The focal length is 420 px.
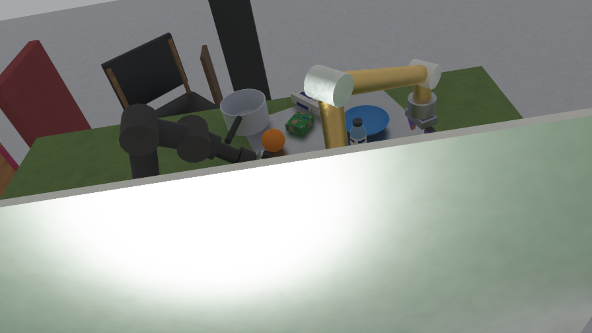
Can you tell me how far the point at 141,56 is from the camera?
7.627 feet

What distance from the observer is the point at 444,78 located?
1.643m

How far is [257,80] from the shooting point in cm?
292.3

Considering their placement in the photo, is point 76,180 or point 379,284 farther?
point 76,180

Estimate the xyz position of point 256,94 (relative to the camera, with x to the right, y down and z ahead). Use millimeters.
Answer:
(-152, -275, 1608)

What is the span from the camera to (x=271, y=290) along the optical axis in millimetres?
1003

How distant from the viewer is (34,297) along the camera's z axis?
3.123 ft

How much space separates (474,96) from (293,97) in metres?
0.669

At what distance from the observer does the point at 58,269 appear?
88.8 centimetres

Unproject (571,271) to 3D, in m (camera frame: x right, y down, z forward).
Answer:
(0.682, 0.261, 1.046)

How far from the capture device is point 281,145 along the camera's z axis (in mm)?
1427

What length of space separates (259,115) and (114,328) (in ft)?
2.679

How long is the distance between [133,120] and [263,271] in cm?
47.4

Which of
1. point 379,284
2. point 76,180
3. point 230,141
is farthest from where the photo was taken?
point 76,180

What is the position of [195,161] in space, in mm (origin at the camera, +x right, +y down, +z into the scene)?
(-275, -14, 1159)

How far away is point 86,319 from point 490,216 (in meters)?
0.966

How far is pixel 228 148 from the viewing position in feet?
3.902

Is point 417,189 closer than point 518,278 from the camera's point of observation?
Yes

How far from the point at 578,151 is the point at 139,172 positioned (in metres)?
0.983

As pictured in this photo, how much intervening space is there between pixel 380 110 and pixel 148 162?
81.8cm

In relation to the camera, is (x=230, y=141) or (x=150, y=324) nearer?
(x=150, y=324)

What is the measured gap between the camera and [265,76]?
2.906 meters

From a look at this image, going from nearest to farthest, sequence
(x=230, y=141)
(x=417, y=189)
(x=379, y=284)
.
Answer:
(x=417, y=189)
(x=379, y=284)
(x=230, y=141)
